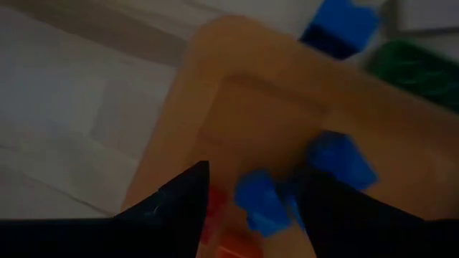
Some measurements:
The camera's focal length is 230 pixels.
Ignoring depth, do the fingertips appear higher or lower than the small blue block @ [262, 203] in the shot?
The fingertips are higher in the shot.
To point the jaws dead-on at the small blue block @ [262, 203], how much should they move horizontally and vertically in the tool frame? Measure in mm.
You'd move 7 millimeters to the right and 32 millimeters down.
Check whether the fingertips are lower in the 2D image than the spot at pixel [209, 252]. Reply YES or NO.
NO.
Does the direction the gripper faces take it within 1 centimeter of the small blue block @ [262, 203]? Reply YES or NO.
NO
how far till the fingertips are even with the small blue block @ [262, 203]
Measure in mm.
16 millimeters from the fingertips.
